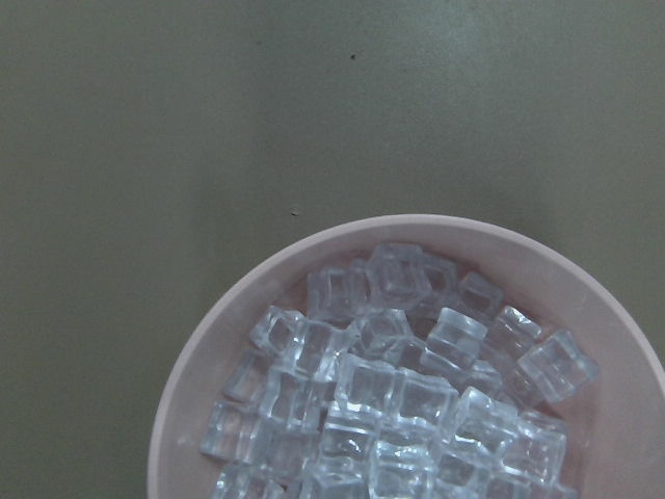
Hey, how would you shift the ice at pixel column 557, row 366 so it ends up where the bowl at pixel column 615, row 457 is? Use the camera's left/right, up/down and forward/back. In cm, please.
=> 2.0 cm right; 3.7 cm down; 1.1 cm back.
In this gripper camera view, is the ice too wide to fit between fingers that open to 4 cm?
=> No.
